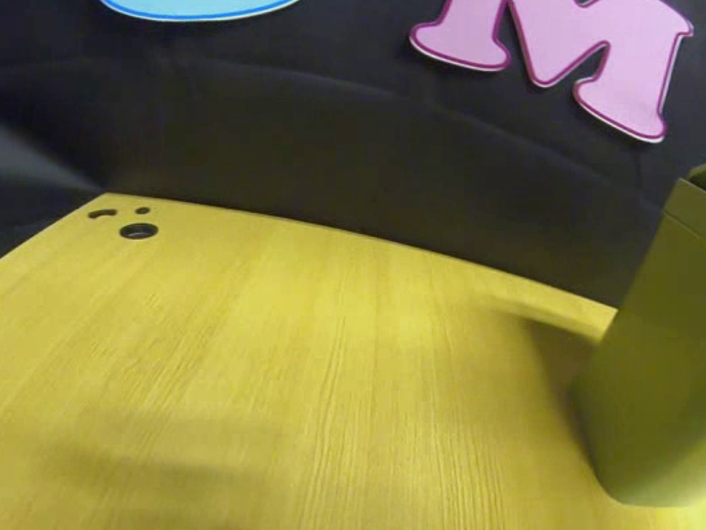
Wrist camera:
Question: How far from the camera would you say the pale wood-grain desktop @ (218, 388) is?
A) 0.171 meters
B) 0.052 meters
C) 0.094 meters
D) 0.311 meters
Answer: D)

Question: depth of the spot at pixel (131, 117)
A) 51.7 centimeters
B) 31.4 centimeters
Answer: A)

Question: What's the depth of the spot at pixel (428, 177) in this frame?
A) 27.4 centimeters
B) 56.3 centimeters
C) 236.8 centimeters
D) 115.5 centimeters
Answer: B)

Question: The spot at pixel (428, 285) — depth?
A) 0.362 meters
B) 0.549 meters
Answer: B)

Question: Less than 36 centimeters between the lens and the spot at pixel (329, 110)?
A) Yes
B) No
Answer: B)

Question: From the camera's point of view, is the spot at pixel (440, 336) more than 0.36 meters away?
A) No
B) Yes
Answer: B)

